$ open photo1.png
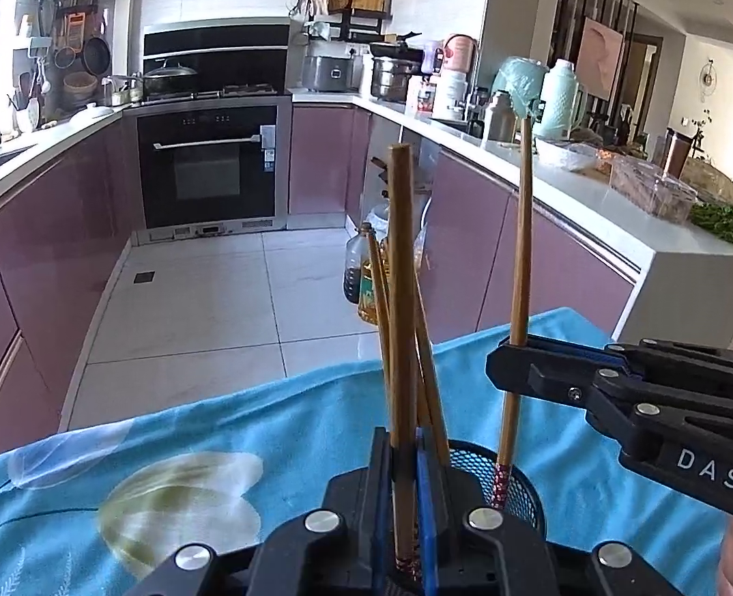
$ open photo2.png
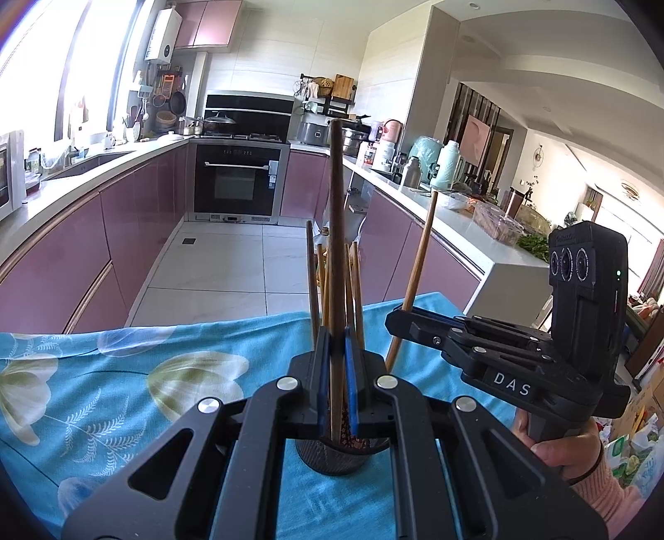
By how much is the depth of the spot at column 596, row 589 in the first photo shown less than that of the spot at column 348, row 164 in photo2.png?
1.56 meters
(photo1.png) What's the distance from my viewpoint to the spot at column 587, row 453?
0.31 meters
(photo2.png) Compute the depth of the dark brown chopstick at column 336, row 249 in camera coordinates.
0.11 meters
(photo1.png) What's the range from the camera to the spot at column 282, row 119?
2.06 meters
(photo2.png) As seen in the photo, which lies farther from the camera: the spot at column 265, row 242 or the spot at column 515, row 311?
the spot at column 265, row 242
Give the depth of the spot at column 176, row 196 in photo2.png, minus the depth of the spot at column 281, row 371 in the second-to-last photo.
0.31 meters
